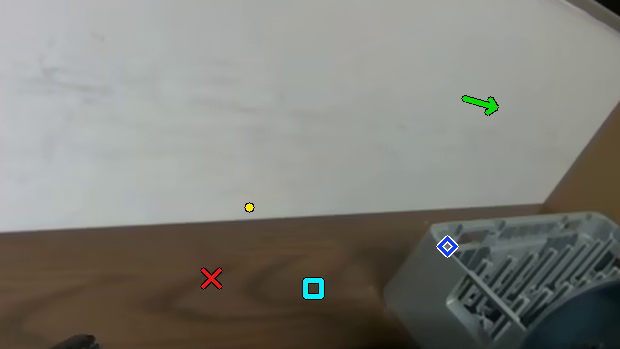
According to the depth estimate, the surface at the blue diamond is 557 millimeters from the camera.
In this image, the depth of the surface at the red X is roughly 491 millimeters.
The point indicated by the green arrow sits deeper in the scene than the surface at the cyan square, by 204 millimeters.
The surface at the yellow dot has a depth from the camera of 592 millimeters.
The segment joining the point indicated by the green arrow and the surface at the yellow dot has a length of 404 millimeters.
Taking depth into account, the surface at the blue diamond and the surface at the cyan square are 158 millimeters apart.
